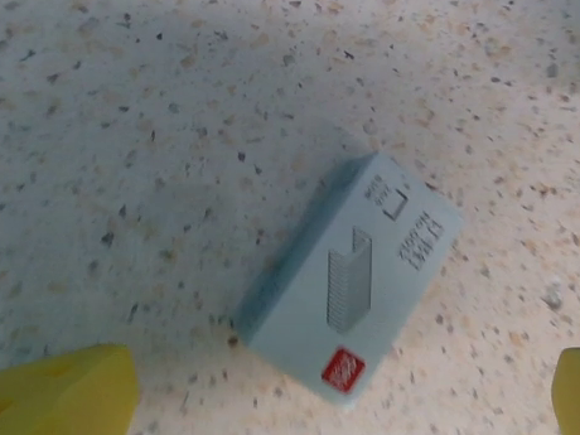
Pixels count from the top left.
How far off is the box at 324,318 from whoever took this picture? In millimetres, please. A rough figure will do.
113 mm
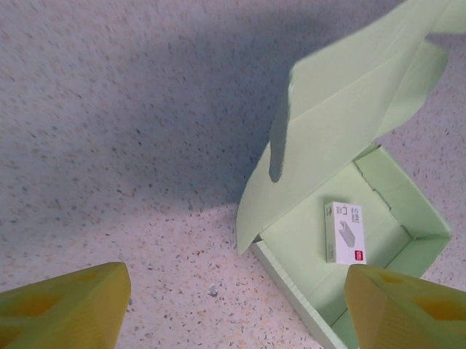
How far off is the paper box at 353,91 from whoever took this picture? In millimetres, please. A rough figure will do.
160 mm
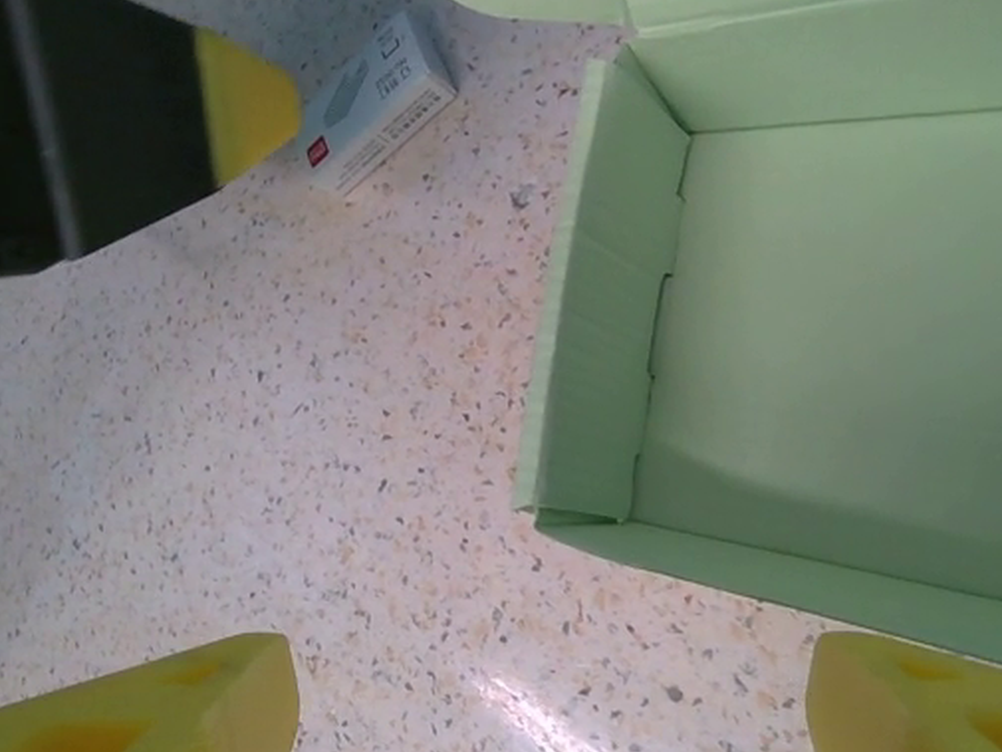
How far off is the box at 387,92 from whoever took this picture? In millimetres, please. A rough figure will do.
241 mm
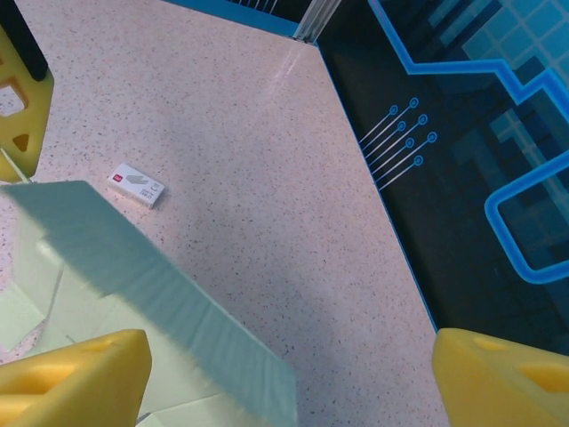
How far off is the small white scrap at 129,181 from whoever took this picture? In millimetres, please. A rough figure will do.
400 mm
